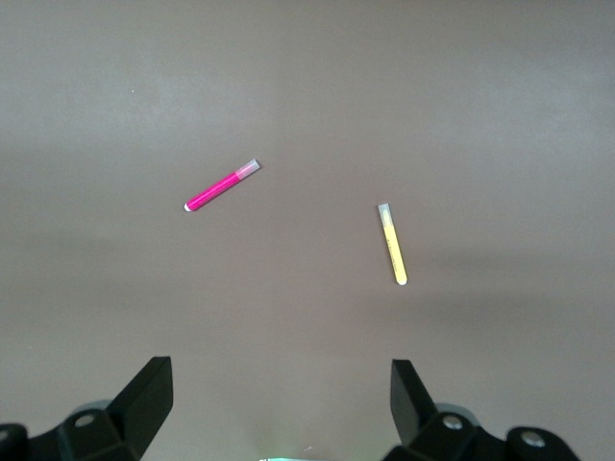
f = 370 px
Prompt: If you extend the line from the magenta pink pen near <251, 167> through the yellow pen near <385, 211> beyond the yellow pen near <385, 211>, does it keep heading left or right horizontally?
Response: right

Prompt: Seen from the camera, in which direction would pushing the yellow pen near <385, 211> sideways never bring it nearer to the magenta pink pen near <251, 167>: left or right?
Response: right

